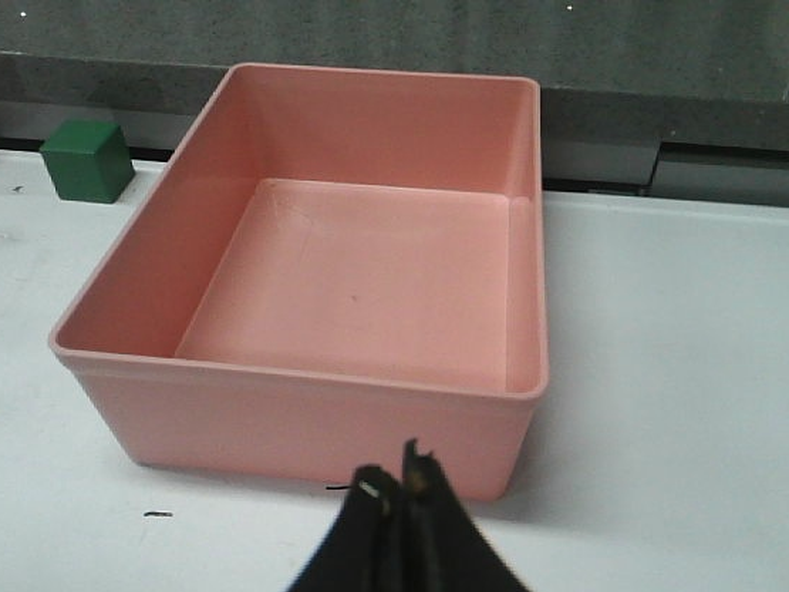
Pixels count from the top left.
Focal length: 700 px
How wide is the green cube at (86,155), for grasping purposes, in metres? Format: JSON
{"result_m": 0.064}

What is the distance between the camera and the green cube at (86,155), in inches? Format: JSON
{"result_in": 22.1}

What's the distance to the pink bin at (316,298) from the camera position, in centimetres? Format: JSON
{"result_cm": 50.3}

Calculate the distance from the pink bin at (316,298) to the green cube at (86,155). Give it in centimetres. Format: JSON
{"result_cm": 22.9}

